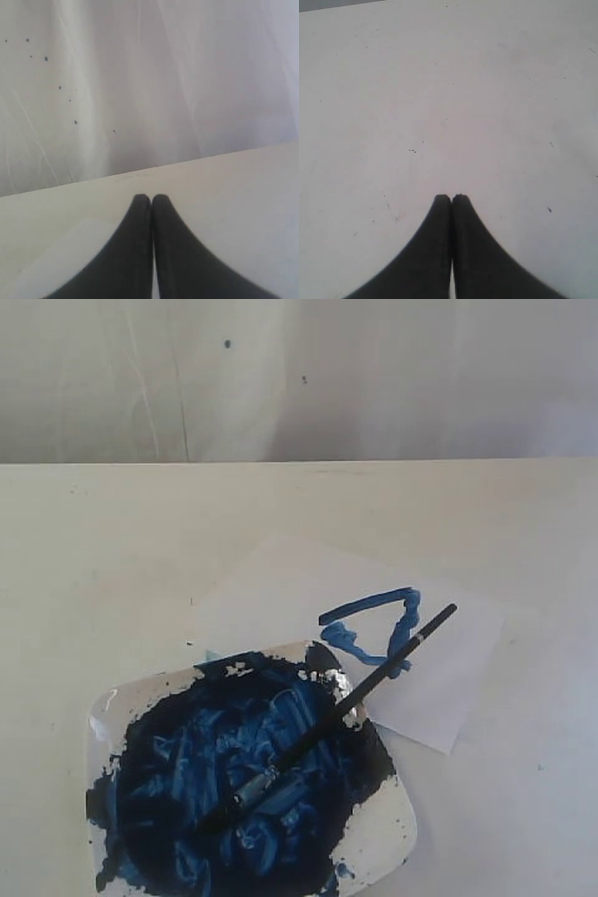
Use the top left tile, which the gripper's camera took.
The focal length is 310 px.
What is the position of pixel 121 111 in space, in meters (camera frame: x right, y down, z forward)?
(-0.078, -0.105, 0.837)

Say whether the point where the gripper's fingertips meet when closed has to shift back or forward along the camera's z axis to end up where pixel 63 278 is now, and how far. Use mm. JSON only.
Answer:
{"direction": "forward", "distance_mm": 408}

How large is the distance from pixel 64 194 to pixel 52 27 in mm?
433

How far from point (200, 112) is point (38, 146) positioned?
19.61 inches

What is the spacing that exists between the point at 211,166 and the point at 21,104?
0.56 metres

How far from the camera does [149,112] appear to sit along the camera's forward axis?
82.6 centimetres

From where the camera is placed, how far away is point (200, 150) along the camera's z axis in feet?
2.79

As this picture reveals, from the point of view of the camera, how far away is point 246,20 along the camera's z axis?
699 mm

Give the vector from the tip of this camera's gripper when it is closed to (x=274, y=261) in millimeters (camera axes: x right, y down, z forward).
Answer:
(177, 130, 327)

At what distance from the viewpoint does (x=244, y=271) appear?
44.6 cm

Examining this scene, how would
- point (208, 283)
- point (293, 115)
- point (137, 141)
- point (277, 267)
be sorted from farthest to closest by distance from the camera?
point (137, 141) → point (293, 115) → point (277, 267) → point (208, 283)

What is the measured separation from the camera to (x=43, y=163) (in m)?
0.96

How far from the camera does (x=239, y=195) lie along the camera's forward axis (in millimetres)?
610

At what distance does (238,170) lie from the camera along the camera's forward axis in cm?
69.9

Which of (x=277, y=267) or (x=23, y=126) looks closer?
(x=277, y=267)

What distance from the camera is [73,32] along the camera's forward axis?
2.515 feet

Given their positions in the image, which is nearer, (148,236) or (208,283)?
(208,283)

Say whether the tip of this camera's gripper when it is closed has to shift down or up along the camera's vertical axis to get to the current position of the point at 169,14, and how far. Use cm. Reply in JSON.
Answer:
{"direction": "up", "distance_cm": 34.7}

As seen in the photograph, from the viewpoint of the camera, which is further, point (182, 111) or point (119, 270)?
point (182, 111)

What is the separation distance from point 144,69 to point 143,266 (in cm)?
74.1

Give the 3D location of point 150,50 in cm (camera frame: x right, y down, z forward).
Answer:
(0.4, -24.6, 75.5)

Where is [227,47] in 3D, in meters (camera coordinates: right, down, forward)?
(0.187, -0.243, 0.729)

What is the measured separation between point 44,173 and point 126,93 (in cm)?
38.9

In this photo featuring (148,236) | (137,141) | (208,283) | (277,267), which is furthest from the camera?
(137,141)

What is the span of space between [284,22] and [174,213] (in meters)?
0.73

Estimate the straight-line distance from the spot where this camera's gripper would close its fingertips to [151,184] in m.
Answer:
0.62

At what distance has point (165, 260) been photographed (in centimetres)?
7.6
